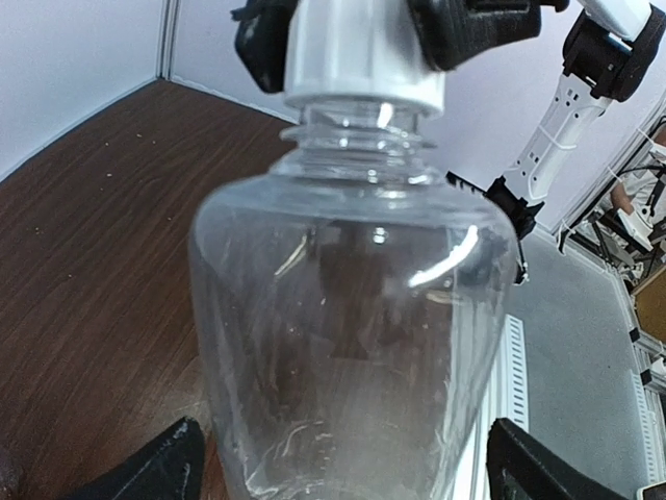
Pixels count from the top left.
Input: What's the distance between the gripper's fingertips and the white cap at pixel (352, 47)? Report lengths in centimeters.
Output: About 9.8 centimeters from the white cap at pixel (352, 47).
